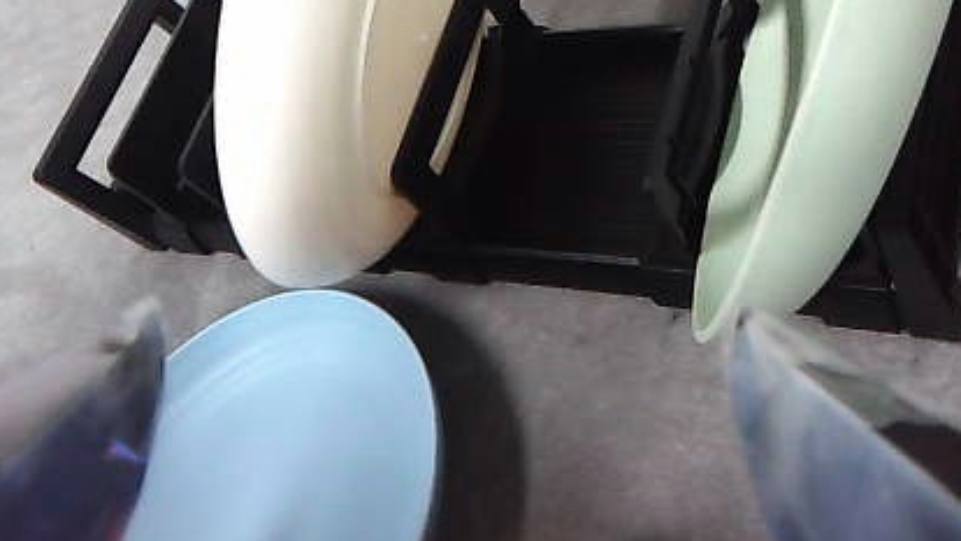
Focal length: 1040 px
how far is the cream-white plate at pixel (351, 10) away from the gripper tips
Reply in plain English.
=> Around 0.195 metres to the cream-white plate at pixel (351, 10).
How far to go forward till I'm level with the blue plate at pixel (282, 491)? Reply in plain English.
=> 0.228 metres more.
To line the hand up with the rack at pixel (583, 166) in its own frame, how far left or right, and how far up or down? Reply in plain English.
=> In the gripper frame, pointing the fingers straight at the rack at pixel (583, 166) calls for a shift of 0.055 metres right and 0.093 metres down.
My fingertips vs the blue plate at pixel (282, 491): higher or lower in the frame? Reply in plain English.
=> The fingertips are higher in the frame.
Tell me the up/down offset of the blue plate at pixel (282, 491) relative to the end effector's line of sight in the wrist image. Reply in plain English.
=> I'd say 0.215 metres down.
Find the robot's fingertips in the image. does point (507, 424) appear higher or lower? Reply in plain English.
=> In the image, point (507, 424) appears lower than the robot's fingertips.
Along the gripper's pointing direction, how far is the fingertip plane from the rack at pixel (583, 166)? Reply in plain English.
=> The rack at pixel (583, 166): 0.276 metres.
